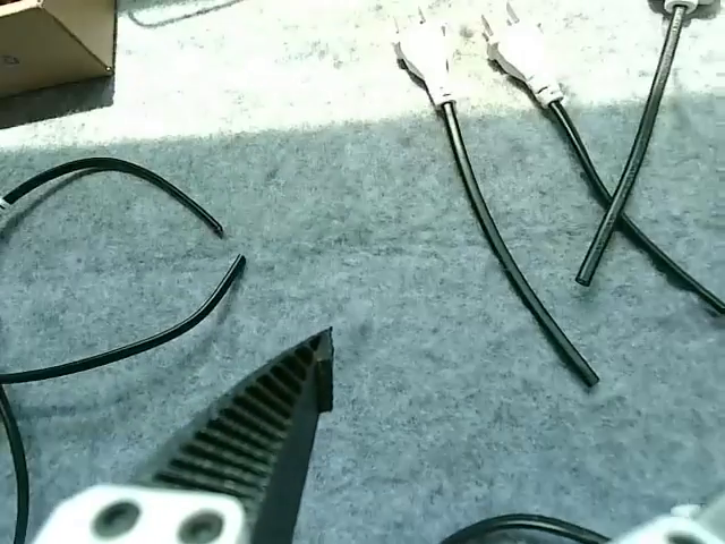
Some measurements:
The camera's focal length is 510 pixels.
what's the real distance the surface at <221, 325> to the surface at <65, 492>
~9.5 cm.
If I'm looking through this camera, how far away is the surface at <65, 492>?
~21.6 cm.
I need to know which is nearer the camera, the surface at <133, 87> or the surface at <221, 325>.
The surface at <221, 325>.
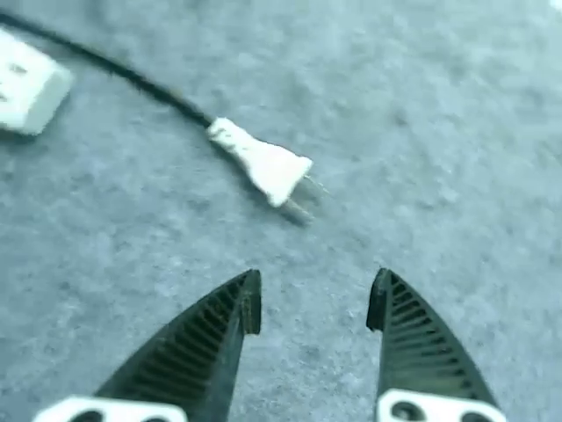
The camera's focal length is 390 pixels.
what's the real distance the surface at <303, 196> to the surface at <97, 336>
~10.2 cm.
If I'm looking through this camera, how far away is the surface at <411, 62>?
~17.2 cm.
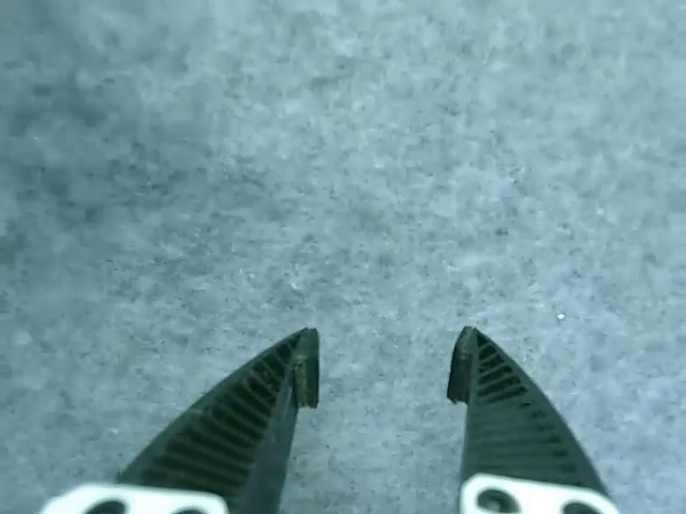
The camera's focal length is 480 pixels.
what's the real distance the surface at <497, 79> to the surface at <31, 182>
~13.4 cm.
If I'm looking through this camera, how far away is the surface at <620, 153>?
~14.8 cm.
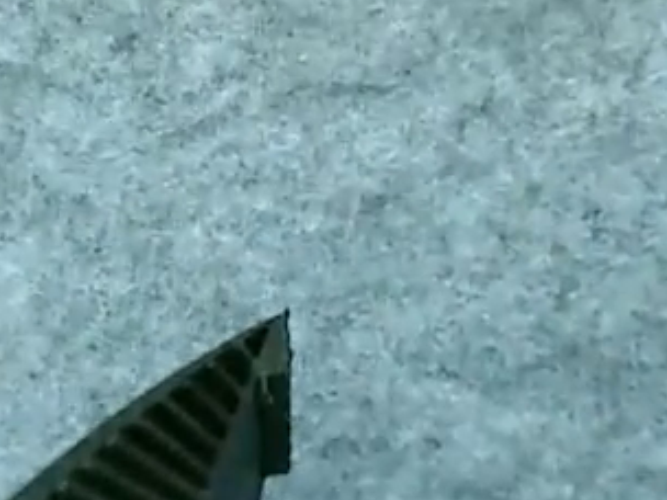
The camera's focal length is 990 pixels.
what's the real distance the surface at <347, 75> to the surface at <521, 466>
~5.6 cm.
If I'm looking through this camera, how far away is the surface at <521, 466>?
~12.9 cm.
